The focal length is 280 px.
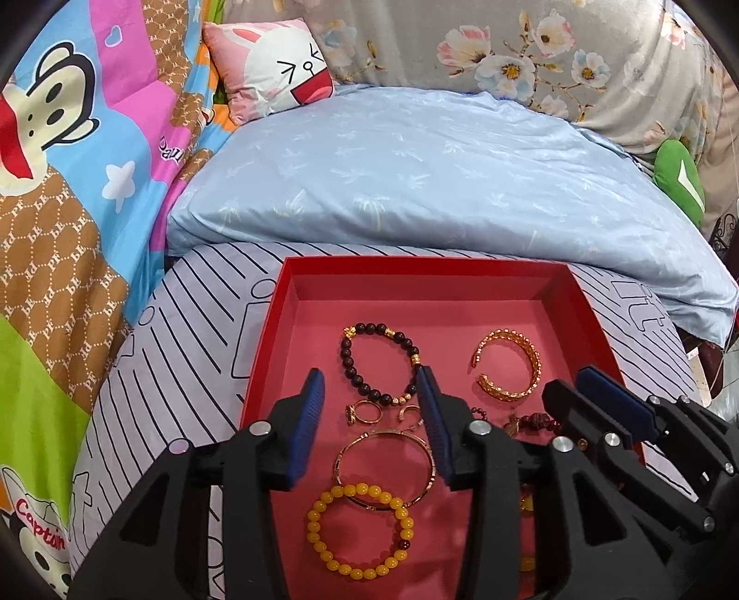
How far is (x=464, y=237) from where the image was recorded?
0.906 feet

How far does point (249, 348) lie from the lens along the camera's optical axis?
0.21 meters

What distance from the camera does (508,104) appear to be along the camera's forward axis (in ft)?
2.31

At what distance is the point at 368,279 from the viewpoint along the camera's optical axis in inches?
8.75

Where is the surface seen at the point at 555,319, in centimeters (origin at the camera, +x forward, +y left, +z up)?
(21.6, -16.8, -1.7)

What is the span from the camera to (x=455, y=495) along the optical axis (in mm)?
139

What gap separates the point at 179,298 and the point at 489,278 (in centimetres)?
29.8

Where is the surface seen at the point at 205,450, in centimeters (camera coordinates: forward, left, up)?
(6.8, 5.1, -4.7)

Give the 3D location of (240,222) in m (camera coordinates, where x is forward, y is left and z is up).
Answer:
(0.295, 0.148, 0.089)

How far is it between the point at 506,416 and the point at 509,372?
36mm

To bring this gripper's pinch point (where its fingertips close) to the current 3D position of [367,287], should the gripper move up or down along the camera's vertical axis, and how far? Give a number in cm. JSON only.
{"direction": "up", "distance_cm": 4.5}

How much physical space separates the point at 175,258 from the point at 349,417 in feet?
1.09

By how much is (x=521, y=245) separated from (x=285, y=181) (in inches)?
11.22

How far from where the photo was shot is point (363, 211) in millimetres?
281

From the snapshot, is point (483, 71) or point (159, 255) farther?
point (483, 71)

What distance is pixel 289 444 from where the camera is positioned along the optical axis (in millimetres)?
73

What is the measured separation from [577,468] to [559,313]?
199 mm

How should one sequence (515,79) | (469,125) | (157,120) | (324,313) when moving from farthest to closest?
(515,79), (469,125), (157,120), (324,313)

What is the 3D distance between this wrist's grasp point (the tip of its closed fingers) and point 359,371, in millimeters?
70

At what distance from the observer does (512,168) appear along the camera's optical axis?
364 millimetres

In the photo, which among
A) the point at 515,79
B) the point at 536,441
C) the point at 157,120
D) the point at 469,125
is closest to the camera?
the point at 536,441

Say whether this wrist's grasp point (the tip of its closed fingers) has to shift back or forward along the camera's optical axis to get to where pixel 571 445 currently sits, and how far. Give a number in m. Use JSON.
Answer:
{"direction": "back", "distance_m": 0.071}

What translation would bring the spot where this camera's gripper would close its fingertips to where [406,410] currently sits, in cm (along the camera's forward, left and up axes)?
(4.7, -2.5, -3.8)

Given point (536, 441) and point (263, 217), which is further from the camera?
point (263, 217)

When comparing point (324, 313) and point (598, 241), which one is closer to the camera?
point (324, 313)

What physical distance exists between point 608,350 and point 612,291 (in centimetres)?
16.2

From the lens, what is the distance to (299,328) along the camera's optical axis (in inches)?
8.74
